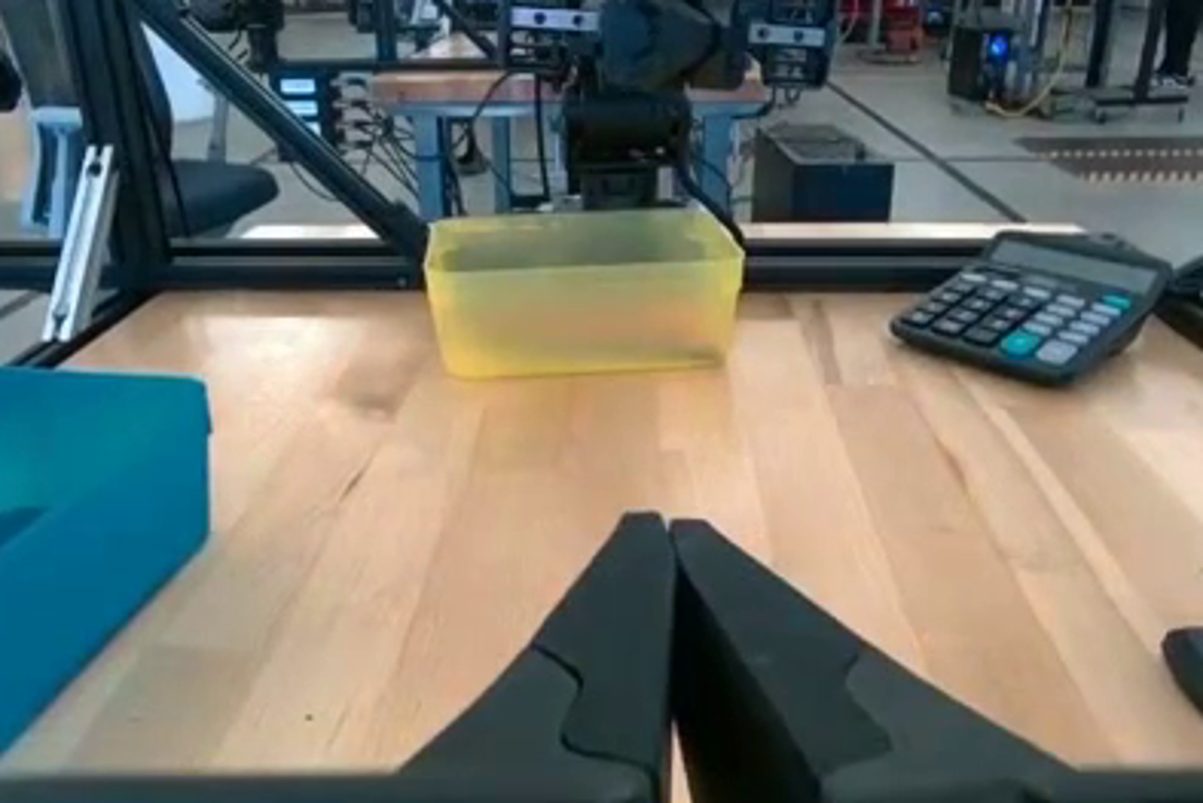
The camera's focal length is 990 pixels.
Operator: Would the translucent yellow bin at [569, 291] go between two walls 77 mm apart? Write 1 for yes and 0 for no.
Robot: 0
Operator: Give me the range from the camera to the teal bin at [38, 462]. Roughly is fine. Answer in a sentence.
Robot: That's 441 mm.
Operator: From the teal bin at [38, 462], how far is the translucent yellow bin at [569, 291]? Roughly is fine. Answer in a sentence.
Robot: I'd say 287 mm.
